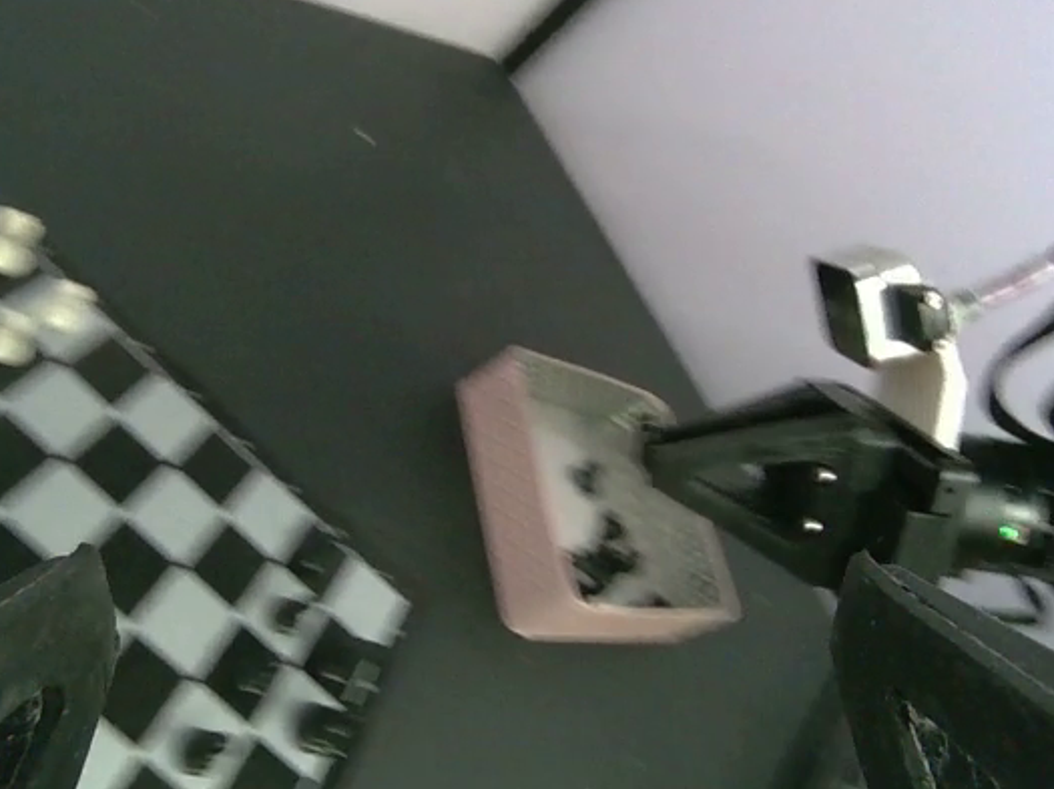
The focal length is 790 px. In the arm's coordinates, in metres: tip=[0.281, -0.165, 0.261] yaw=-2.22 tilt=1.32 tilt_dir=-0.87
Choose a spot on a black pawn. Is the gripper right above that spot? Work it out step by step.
Black pawn: pixel (201, 743)
Where the gripper would land: below the image
Gap right in the image ≈ 0.065 m
Gap up in the image ≈ 0.053 m
Image right, in the arm's axes = (cos(yaw), sin(yaw)) = (cos(-2.22), sin(-2.22)) = (-0.605, -0.797)
Image up, in the arm's axes = (-sin(yaw), cos(yaw)) = (0.797, -0.605)
Move = gap right × image right + gap up × image up = 0.065 × (-0.605, -0.797) + 0.053 × (0.797, -0.605) = (0.003, -0.084) m
New position = tip + move = (0.281, -0.165) + (0.003, -0.084) = (0.284, -0.249) m
Length of the move = √(0.003² + (-0.084)²) = 0.084 m
Lined up (within 0.02 m)? 0.084 ≥ 0.02, so no
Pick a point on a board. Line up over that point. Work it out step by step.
Board: pixel (259, 627)
Where the gripper would land: below the image
Gap right in the image ≈ 0.078 m
Gap up in the image ≈ 0.102 m
Image right, in the arm's axes = (cos(yaw), sin(yaw)) = (cos(-2.22), sin(-2.22)) = (-0.605, -0.797)
Image up, in the arm's axes = (-sin(yaw), cos(yaw)) = (0.797, -0.605)
Move = gap right × image right + gap up × image up = 0.078 × (-0.605, -0.797) + 0.102 × (0.797, -0.605) = (0.034, -0.124) m
New position = tip + move = (0.281, -0.165) + (0.034, -0.124) = (0.315, -0.289) m
Length of the move = √(0.034² + (-0.124)²) = 0.129 m
Lined up already (within 0.02 m)? 0.129 ≥ 0.02, so no
